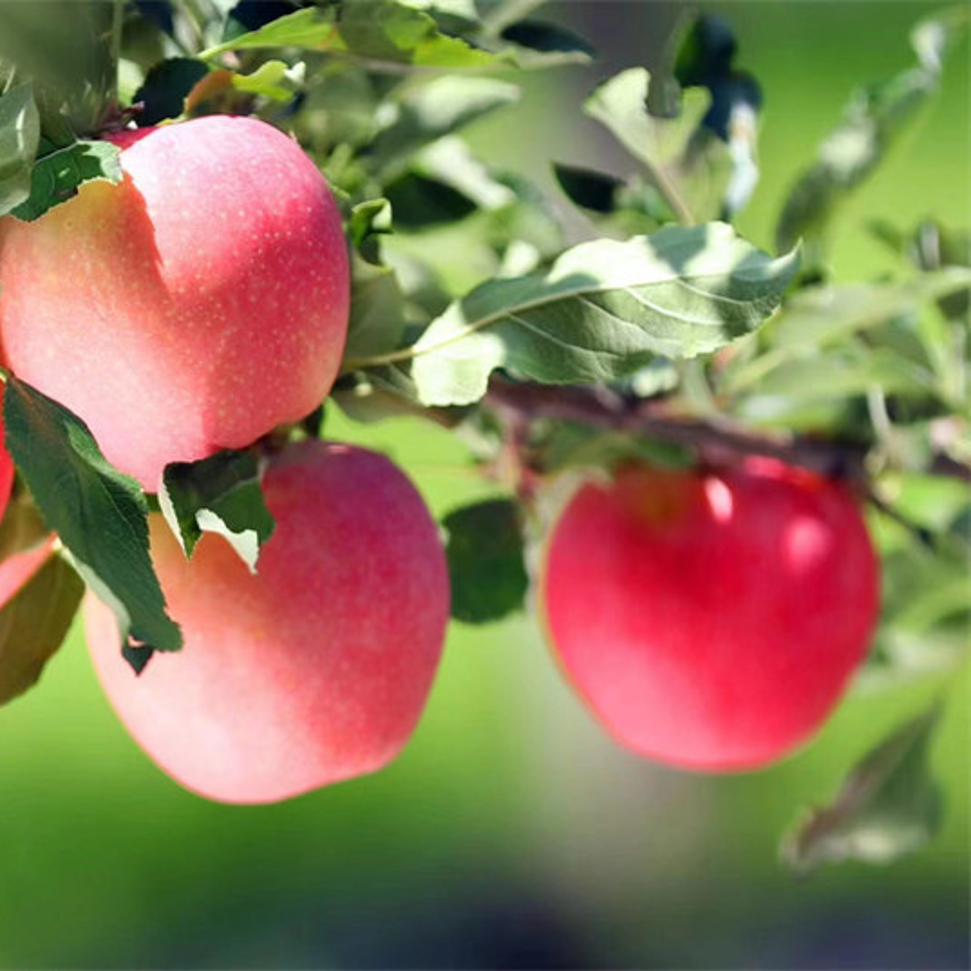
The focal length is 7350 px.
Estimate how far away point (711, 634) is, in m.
1.398
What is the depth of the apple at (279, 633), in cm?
125.3
